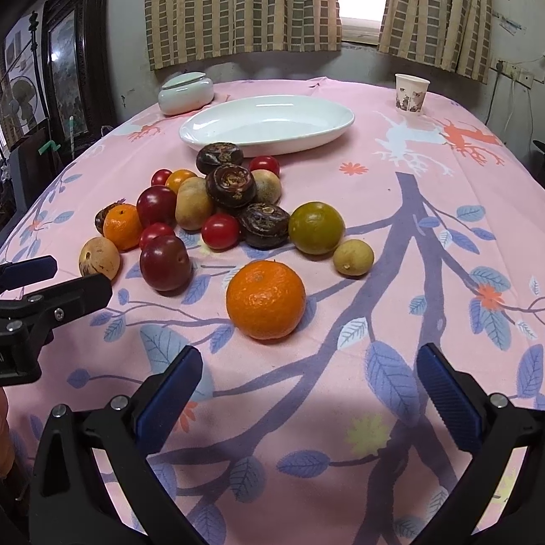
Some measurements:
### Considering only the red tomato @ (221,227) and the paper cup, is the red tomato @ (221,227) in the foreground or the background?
The foreground

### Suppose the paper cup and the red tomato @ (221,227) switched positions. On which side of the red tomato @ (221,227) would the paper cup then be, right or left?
Left

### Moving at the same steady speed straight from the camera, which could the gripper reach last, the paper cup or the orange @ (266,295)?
The paper cup

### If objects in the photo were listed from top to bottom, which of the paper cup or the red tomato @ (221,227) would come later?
The red tomato

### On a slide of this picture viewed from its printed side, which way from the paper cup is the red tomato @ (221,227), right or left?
Left

